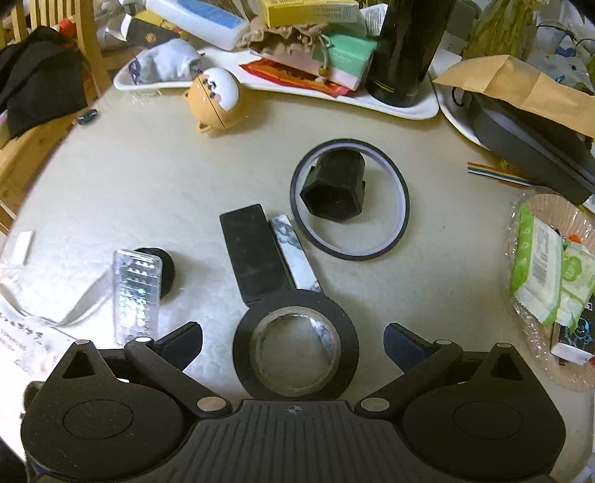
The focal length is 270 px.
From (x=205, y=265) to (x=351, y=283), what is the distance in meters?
0.104

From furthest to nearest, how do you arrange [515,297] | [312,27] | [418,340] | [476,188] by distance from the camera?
[476,188] → [312,27] → [515,297] → [418,340]

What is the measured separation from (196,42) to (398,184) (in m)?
0.370

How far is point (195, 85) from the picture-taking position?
217 millimetres

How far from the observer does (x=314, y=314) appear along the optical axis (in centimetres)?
15.6

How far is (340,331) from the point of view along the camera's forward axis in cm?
15.0

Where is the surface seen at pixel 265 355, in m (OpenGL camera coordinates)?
(-0.018, -0.062, -0.171)

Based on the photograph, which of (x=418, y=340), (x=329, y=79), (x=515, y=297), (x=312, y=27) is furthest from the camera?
(x=329, y=79)

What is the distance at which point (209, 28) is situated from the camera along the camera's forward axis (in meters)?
0.267

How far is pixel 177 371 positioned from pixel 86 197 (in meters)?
0.239

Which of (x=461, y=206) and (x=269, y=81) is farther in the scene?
(x=269, y=81)

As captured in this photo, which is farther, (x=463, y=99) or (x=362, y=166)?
(x=463, y=99)

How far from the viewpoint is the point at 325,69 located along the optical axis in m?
0.243

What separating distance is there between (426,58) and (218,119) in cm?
22.6

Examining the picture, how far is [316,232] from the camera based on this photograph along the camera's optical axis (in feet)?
0.675

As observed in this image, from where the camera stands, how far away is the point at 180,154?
233 mm

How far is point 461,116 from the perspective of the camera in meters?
0.270

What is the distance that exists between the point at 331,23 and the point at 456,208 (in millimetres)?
235

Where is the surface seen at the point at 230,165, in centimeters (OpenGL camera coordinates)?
(-5.5, 8.1, -22.9)

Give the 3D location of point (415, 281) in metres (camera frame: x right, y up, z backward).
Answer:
(0.092, -0.017, -0.196)

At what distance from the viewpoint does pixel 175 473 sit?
3.2 centimetres

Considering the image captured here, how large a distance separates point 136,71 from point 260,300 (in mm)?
304

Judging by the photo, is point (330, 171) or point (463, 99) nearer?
point (330, 171)
